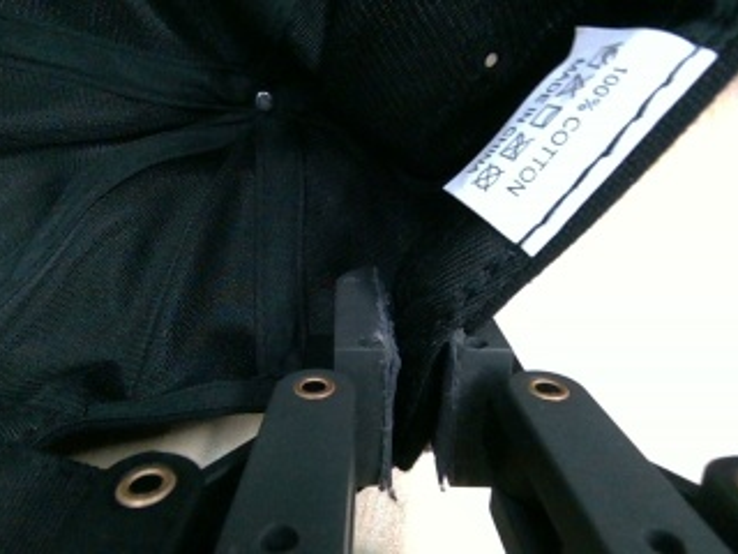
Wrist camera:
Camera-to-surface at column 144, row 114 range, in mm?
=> Approx. 159 mm.
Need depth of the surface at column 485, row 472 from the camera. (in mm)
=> Approx. 81 mm.
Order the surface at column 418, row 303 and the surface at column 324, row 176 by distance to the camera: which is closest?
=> The surface at column 418, row 303.
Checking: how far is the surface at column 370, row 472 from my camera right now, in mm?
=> Approx. 80 mm.
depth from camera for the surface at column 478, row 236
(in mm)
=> Approx. 85 mm.
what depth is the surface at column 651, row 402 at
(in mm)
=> Approx. 144 mm.
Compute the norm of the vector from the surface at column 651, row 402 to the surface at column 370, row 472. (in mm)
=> Approx. 102 mm.
